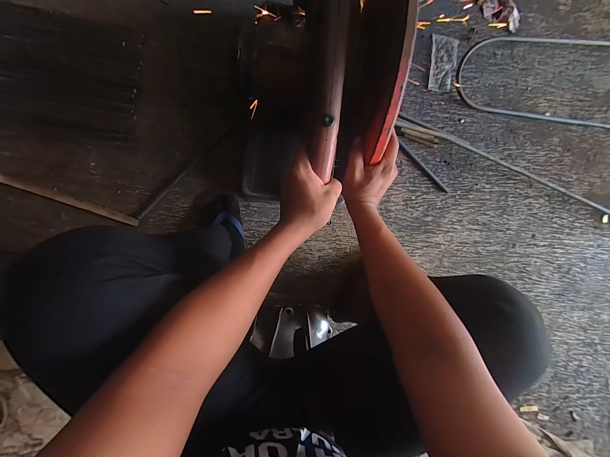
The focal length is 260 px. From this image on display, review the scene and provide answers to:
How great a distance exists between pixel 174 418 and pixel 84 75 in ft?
2.416

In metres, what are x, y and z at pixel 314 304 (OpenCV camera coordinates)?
(0.025, 0.208, 0.709)

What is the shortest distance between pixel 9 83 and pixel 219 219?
0.542m

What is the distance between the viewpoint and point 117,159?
62.8 cm

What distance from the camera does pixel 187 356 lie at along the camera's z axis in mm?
220

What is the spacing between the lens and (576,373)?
0.852 metres

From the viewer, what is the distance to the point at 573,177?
791mm

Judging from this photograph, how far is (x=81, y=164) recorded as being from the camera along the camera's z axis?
0.615 meters

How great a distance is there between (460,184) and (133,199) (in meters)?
0.878

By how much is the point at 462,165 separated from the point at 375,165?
20.08 inches

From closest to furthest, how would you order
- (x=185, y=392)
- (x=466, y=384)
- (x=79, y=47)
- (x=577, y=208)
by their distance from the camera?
(x=185, y=392) → (x=466, y=384) → (x=79, y=47) → (x=577, y=208)

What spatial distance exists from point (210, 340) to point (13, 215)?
2.299ft

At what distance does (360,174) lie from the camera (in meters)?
0.387

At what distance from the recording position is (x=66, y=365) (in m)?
0.210

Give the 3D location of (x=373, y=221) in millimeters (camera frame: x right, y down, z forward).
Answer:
(99, -10, 373)

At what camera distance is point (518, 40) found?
2.442 ft

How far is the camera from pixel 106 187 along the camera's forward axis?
0.630 metres

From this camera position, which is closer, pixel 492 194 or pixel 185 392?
pixel 185 392

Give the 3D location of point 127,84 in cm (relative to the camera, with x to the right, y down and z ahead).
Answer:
(-41.1, -33.4, 60.5)

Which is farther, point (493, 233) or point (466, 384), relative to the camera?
point (493, 233)

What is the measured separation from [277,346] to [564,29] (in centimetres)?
118.5

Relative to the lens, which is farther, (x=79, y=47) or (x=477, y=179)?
(x=477, y=179)

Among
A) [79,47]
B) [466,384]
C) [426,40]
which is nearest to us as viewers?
[466,384]
